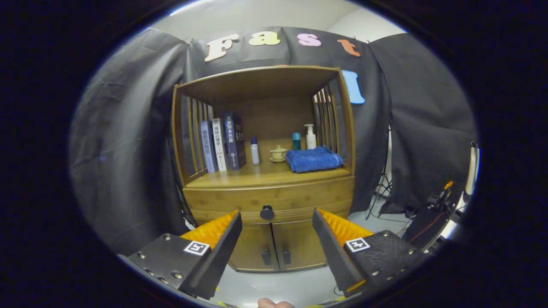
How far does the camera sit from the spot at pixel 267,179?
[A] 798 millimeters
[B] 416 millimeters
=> B
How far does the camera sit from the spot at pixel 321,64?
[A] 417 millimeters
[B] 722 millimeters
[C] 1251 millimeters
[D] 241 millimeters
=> B
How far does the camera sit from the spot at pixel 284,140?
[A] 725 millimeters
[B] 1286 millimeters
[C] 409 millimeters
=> A
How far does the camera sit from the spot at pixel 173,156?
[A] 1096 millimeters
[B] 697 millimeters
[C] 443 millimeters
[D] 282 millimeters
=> B
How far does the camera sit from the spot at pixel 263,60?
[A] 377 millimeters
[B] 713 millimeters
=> B
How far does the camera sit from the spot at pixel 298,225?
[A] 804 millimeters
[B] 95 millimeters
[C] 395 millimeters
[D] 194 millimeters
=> C
